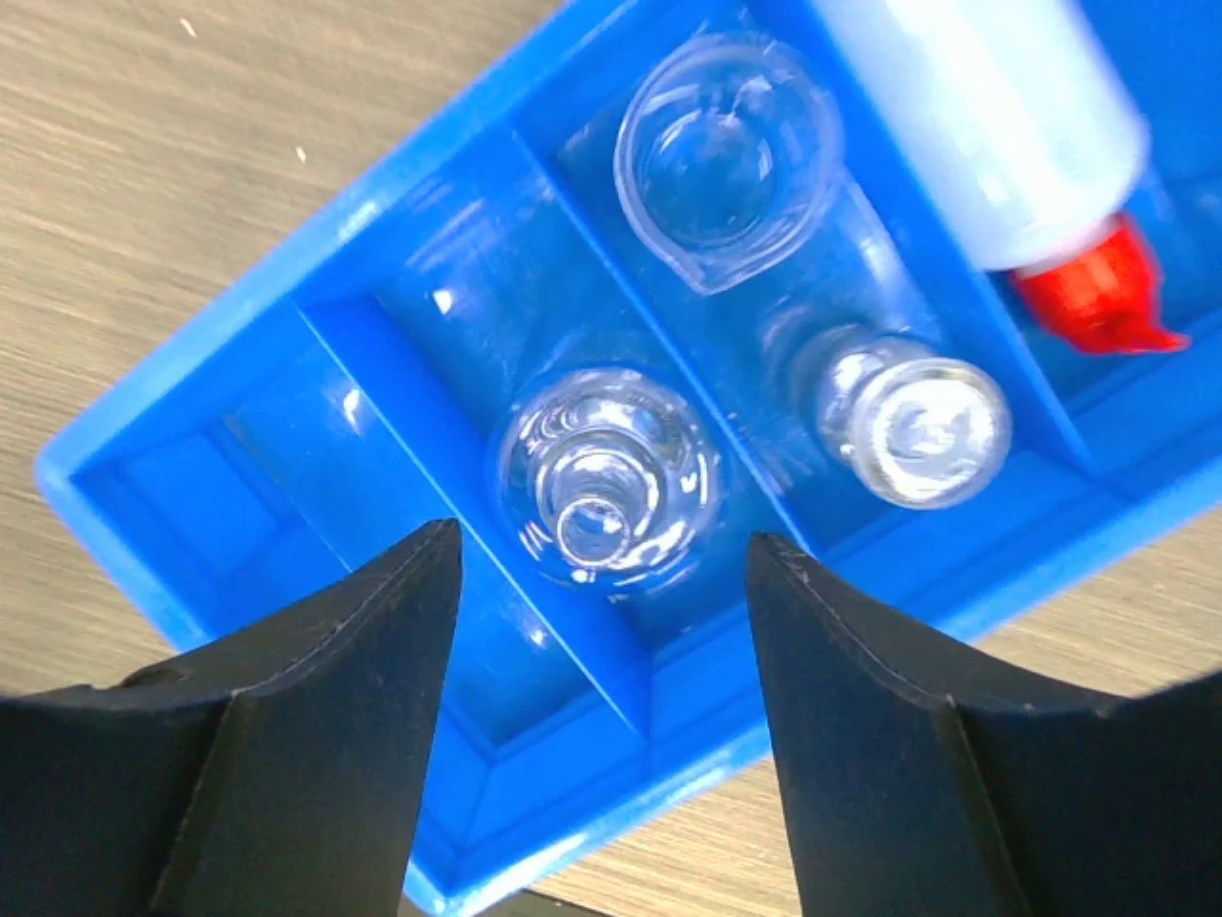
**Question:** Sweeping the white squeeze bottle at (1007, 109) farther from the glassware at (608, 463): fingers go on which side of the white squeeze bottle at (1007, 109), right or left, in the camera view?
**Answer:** left

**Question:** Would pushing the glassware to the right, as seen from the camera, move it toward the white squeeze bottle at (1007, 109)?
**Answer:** yes

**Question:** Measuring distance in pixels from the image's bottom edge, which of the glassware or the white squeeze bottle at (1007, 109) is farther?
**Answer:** the white squeeze bottle

